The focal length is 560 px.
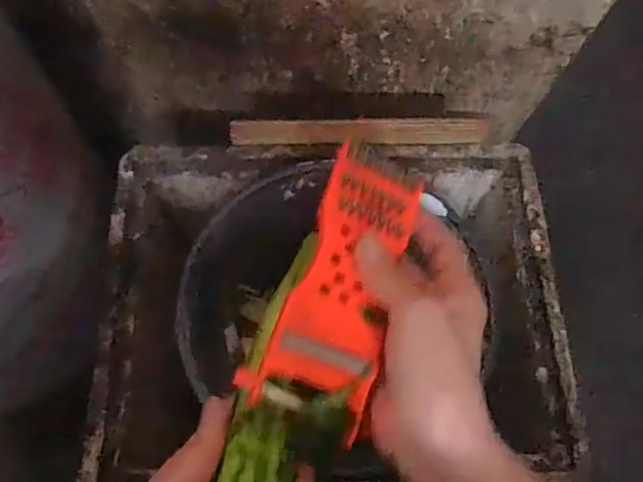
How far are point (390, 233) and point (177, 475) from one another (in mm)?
166

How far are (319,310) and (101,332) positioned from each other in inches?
7.74

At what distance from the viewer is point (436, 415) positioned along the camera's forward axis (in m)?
0.247

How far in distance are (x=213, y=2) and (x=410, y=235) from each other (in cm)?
26.4

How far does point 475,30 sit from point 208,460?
0.391m

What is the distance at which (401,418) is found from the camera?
25.4 centimetres

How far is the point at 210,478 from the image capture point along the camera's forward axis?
265mm

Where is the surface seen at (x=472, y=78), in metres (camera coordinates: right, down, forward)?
(0.142, -0.153, 0.529)

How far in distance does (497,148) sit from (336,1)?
0.586ft

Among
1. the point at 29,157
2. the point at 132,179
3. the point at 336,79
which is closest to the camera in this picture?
the point at 29,157

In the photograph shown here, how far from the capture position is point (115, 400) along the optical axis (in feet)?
1.289

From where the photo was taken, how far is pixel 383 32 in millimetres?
477

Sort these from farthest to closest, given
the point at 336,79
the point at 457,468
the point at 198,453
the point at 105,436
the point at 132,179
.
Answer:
1. the point at 336,79
2. the point at 132,179
3. the point at 105,436
4. the point at 198,453
5. the point at 457,468

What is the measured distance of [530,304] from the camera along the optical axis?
432 millimetres

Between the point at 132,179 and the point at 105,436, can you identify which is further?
the point at 132,179

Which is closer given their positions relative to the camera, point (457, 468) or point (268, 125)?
point (457, 468)

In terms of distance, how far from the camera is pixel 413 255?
1.089 feet

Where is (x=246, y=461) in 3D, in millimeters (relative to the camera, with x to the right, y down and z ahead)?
(-35, 103, 262)

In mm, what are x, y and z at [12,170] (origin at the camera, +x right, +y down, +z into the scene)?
(-183, -42, 333)

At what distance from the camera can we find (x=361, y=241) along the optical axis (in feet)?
1.016

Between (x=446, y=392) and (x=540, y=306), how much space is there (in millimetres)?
210

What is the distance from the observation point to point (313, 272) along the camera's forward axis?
0.291 metres

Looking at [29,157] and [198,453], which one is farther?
[29,157]
